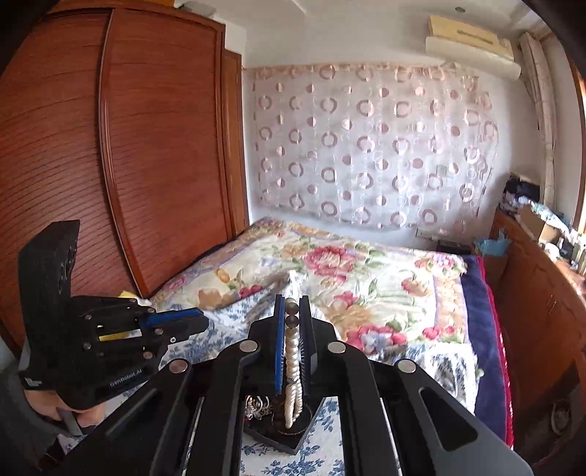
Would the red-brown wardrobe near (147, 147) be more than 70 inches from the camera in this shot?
No
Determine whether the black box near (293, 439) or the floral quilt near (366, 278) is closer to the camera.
Looks like the black box.
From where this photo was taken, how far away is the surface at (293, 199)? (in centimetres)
The camera is 219.9 centimetres from the surface at (293, 199).
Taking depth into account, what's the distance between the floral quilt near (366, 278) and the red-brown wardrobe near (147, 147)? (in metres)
Around 1.173 metres.
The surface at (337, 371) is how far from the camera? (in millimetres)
Somewhere near 71 millimetres.
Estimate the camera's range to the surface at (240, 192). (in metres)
Close to 2.263 metres.
